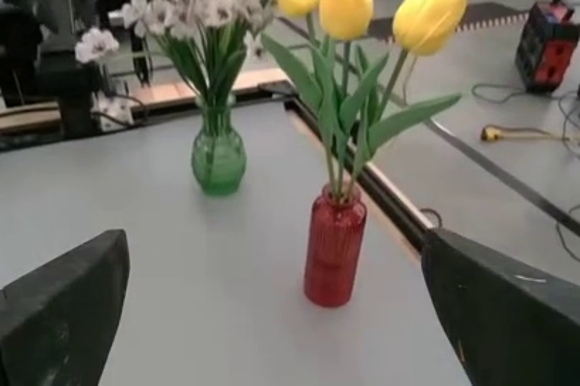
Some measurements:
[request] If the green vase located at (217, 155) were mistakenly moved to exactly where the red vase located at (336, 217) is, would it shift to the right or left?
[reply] right
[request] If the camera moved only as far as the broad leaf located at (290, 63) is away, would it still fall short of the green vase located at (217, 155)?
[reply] yes
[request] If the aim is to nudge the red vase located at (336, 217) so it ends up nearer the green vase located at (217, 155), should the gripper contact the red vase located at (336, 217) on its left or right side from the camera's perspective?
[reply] right
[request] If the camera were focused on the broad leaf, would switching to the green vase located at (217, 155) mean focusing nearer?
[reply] no
